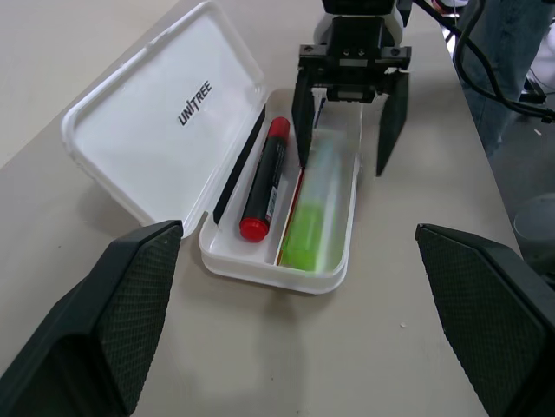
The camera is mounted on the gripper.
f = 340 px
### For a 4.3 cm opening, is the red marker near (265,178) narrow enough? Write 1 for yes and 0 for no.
1

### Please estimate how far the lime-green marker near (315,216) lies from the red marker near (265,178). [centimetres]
4.6

